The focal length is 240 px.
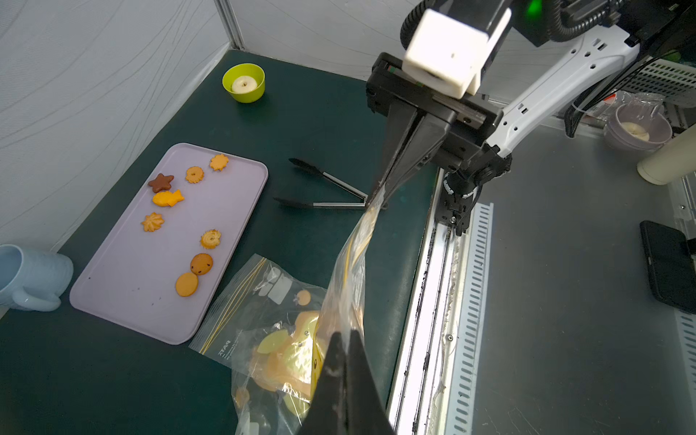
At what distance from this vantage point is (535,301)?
0.461 metres

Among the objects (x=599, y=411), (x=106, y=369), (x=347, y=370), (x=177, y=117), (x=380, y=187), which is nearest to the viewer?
(x=347, y=370)

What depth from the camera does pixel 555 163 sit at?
1.927 feet

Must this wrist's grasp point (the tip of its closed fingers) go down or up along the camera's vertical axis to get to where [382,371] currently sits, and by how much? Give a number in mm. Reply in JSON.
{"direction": "down", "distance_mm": 210}

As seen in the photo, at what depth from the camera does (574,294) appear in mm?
465

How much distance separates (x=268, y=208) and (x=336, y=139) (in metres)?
0.238

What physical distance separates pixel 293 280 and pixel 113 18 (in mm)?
629

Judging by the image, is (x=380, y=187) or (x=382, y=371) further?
(x=382, y=371)

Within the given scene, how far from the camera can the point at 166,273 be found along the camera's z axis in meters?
0.489

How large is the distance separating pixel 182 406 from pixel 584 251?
798mm

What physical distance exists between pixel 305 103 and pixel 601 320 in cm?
78.0

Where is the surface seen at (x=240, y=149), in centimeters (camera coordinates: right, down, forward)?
(-26.2, -14.3, 61.7)

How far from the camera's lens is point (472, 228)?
1.716 ft

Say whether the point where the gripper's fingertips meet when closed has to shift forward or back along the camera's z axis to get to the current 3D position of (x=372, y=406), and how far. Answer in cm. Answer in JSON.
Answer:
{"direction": "back", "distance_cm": 3.3}

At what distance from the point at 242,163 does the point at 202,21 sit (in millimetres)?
442

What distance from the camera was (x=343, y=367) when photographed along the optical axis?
2.94 inches

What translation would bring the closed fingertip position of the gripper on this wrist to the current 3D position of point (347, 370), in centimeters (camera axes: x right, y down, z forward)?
(0.1, -0.5, -2.2)

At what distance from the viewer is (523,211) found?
53.7cm

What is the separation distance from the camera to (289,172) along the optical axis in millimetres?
586

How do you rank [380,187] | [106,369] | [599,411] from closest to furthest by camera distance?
[380,187], [599,411], [106,369]

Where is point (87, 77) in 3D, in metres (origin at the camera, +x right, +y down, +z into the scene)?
(-0.518, -0.249, 0.491)

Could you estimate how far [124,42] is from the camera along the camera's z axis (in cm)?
53.3

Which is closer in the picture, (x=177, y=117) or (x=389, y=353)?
(x=389, y=353)

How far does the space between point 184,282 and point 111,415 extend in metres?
0.209

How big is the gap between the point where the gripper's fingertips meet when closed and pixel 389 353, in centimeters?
39.3

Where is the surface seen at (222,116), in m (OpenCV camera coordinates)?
(-0.331, -0.237, 0.664)
